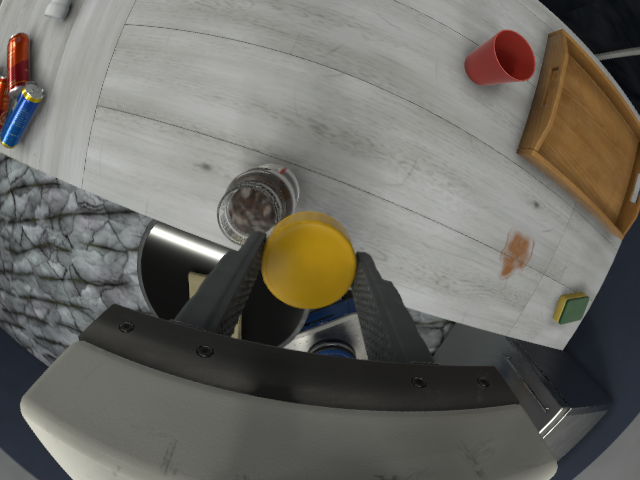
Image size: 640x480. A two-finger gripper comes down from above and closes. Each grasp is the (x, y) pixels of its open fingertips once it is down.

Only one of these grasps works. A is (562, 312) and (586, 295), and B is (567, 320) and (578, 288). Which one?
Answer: B

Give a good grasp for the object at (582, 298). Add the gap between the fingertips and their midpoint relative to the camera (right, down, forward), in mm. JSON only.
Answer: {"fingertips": [[553, 322], [565, 290]], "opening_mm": 86, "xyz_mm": [554, 156, 489]}

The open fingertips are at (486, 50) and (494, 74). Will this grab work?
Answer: No

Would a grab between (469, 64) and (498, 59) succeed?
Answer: Yes

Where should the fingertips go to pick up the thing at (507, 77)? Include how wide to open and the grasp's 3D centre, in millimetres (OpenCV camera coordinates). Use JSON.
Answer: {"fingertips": [[476, 38], [500, 90]], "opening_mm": 78, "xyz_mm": [227, -236, 289]}

